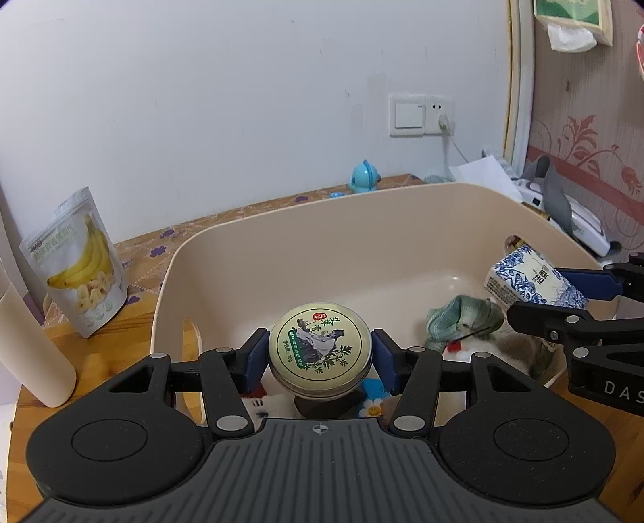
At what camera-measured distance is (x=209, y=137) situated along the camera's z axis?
447mm

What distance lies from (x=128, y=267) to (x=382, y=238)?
0.385 m

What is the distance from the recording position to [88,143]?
362 millimetres

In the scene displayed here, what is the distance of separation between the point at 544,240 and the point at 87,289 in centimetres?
48.5

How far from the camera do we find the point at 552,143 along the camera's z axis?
21.76 inches

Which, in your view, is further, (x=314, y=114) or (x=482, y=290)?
(x=314, y=114)

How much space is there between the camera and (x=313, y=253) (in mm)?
271

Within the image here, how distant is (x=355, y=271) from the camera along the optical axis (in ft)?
0.965

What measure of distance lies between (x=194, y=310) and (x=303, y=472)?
0.191m

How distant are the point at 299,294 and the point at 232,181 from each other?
0.311m

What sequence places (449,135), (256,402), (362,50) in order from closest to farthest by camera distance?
(256,402) < (362,50) < (449,135)

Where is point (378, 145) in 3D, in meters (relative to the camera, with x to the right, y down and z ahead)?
(0.113, -0.233, 0.569)

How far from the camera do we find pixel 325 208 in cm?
25.2

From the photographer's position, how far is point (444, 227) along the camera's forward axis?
29.5 cm

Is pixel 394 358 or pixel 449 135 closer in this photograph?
pixel 394 358

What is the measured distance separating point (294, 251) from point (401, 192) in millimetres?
110

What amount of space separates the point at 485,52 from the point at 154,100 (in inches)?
28.14

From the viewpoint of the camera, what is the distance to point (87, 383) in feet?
0.765

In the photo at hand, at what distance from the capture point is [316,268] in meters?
0.280

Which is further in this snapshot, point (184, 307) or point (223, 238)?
point (223, 238)

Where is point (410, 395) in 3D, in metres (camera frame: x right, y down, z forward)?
(0.024, 0.036, 0.072)

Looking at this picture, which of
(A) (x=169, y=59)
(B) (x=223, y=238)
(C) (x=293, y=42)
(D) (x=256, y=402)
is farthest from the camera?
(C) (x=293, y=42)

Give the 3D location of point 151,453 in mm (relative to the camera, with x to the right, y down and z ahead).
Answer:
(-35, 39, 45)
